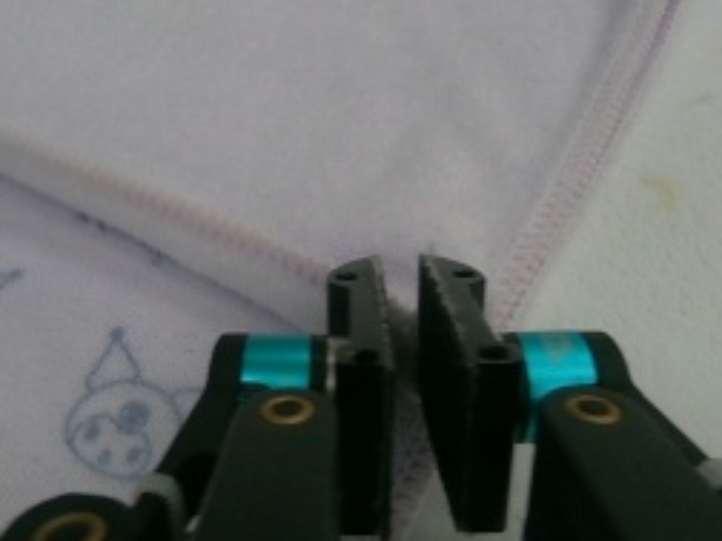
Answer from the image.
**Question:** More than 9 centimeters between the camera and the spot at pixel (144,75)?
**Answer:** Yes.

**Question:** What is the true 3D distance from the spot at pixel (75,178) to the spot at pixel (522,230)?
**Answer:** 9.7 centimeters.

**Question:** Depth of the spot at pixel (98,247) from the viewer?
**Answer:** 12.7 centimeters.

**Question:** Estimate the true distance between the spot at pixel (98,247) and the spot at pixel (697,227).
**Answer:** 12.5 centimeters.

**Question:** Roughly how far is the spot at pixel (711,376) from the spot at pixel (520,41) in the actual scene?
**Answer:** 9.6 centimeters.

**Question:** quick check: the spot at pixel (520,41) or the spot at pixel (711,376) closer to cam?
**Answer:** The spot at pixel (711,376).

